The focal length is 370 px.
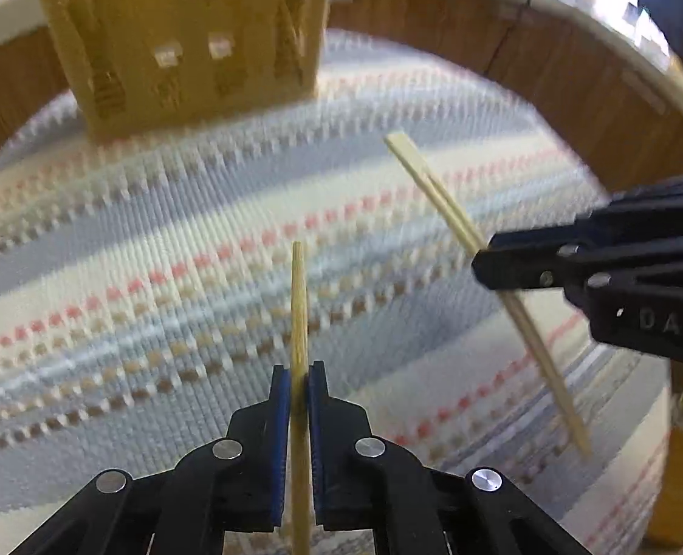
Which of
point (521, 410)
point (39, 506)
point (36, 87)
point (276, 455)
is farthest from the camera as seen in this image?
point (36, 87)

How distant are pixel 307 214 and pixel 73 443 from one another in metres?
0.171

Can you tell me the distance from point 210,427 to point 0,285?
6.02 inches

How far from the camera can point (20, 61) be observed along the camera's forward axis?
9.46 inches

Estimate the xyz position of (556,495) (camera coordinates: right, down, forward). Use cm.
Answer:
(11.7, 11.2, 14.8)

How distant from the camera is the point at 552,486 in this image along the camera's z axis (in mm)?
151

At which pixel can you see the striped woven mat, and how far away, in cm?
[119, 258], 17.3 cm

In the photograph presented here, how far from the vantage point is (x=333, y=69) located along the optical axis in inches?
11.66

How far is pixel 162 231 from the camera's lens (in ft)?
0.612

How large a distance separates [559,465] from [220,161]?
0.267 metres

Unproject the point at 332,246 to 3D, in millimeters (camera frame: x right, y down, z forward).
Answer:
(-5, -17, 200)

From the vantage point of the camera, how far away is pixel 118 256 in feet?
0.571

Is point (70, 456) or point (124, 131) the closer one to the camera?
point (70, 456)

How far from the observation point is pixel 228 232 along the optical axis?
0.193 metres

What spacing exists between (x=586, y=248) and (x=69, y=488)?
9.49 inches

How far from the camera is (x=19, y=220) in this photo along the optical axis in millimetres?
172

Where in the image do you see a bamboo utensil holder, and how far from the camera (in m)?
(186, 22), 0.172 m

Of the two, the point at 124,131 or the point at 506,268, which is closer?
the point at 506,268

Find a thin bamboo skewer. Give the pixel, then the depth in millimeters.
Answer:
(299,301), 146 millimeters

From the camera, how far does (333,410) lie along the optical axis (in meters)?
0.094
